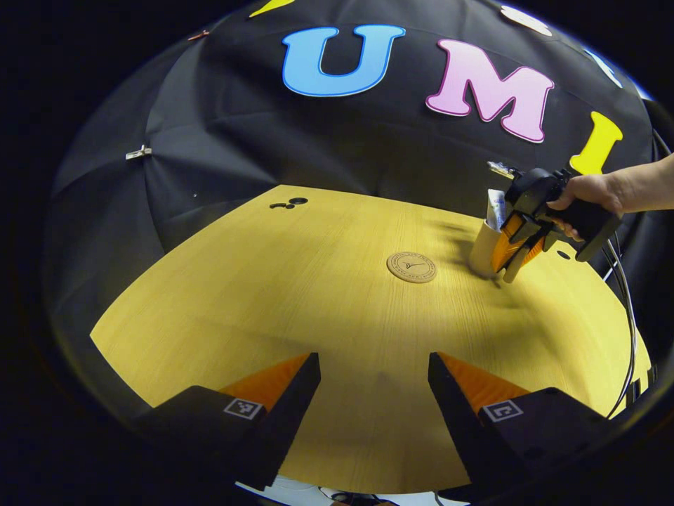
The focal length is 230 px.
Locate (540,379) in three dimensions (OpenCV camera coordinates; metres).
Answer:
(0.258, 0.193, 0.157)

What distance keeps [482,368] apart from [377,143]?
2.008 feet

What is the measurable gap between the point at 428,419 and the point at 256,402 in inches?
7.07

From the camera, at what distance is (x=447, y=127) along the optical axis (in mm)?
448

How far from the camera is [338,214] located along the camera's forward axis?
1.769 feet

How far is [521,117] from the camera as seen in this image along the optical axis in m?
0.340

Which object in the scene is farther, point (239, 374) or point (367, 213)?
point (367, 213)

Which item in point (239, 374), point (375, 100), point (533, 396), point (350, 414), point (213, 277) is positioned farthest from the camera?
point (375, 100)

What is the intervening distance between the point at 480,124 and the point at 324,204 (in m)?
0.494

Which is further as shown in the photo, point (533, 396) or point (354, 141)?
point (354, 141)

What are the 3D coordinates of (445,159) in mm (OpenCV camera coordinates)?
(285, -299, 516)

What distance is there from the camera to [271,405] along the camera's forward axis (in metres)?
0.081

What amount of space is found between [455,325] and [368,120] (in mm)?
567

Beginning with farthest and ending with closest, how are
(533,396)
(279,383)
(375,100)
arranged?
(375,100), (279,383), (533,396)

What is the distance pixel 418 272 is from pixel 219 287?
32.5 cm

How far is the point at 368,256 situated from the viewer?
40.0cm

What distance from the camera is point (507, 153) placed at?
1.422 feet

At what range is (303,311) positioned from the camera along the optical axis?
28.3cm

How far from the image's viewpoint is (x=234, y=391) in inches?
3.51

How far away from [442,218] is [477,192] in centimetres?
15.3

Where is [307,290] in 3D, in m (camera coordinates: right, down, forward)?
(-0.043, 0.060, 0.317)

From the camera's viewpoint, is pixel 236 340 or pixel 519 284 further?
pixel 519 284

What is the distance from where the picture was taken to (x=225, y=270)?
339 mm
